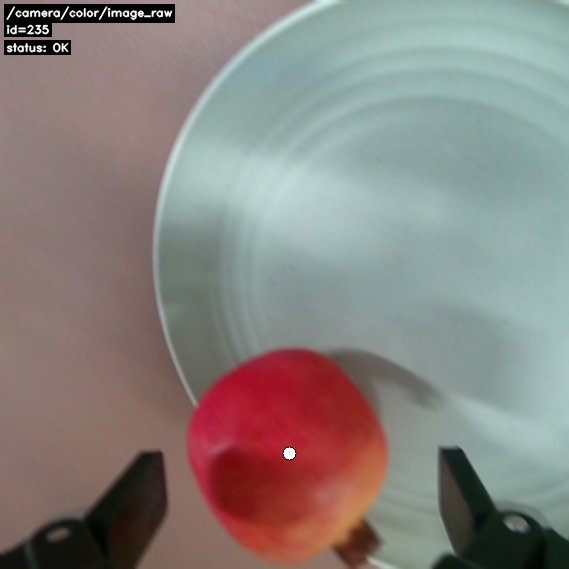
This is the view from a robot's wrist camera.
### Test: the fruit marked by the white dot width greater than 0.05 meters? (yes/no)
yes

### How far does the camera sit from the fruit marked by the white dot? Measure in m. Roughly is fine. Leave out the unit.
0.16

